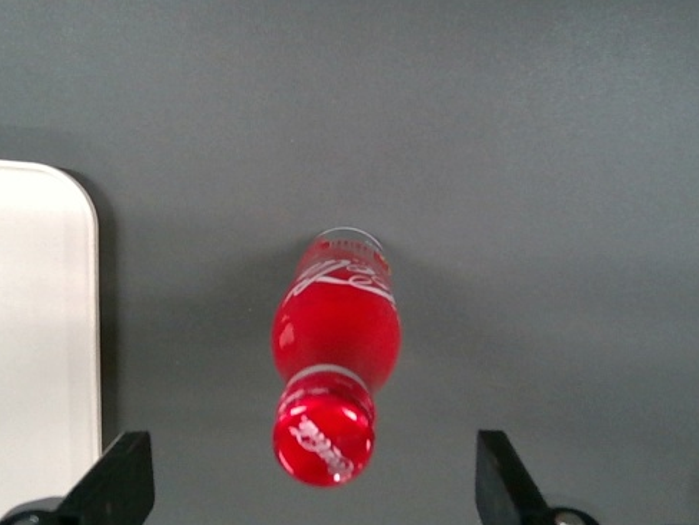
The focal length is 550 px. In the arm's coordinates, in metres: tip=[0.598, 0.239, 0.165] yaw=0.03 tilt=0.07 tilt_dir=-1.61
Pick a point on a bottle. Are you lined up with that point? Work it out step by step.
Bottle: pixel (334, 363)
Spot straight below the gripper: (308, 441)
Gap right in the image: about 0.007 m
Gap up in the image: about 0.014 m
Image right, in the arm's axes = (cos(yaw), sin(yaw)) = (cos(0.03), sin(0.03)) = (1.000, 0.030)
Image up, in the arm's axes = (-sin(yaw), cos(yaw)) = (-0.030, 1.000)
Move = gap right * image right + gap up * image up = 0.007 * (1.000, 0.030) + 0.014 * (-0.030, 1.000) = (0.007, 0.014) m
Target = tip + move = (0.598, 0.239) + (0.007, 0.014) = (0.605, 0.253) m
Length of the move = sqrt(0.007^2 + 0.014^2) = 0.016 m
Lined up (within 0.02 m)? 0.016 < 0.02, so yes
